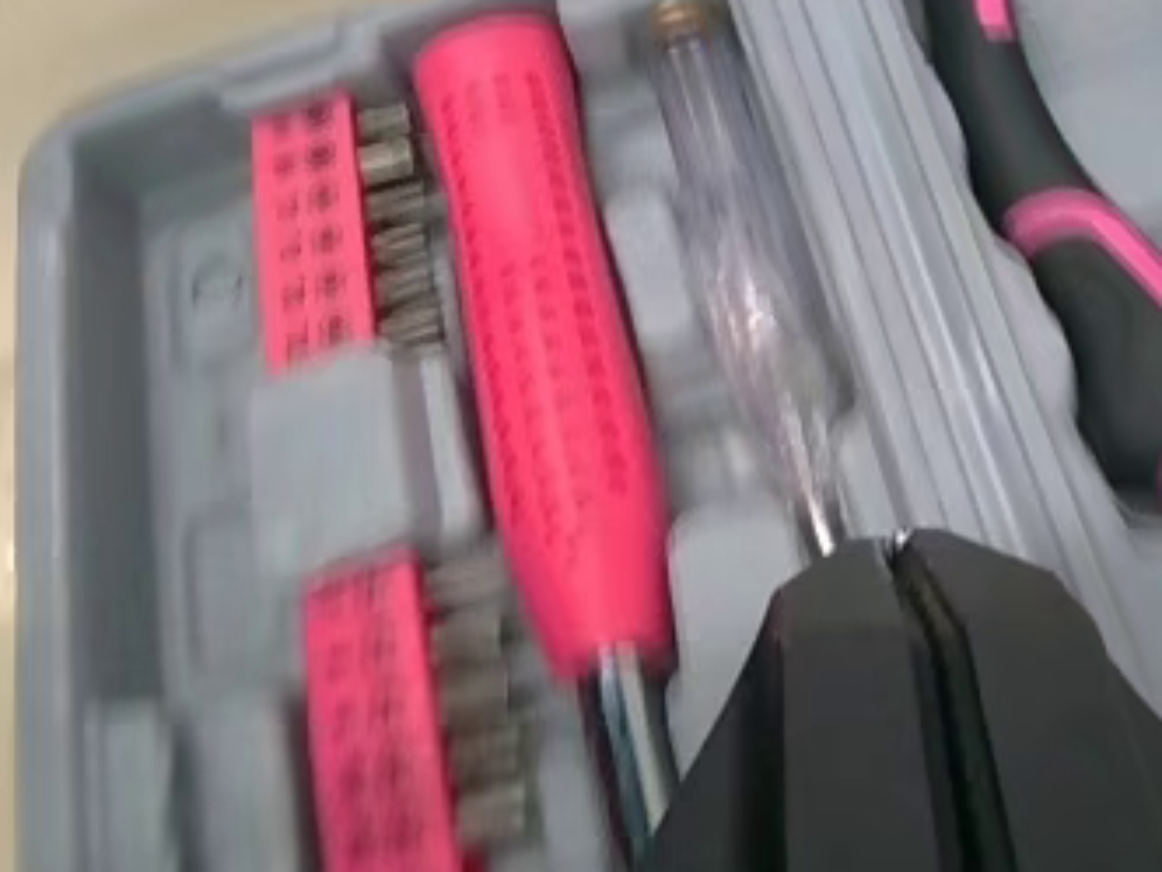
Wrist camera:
Quick one: is the pink perforated handle at <572, 471> under 0.4 inches wide?
Nope
Guess how far the pink perforated handle at <572, 471> is from the lens.
6.8 inches
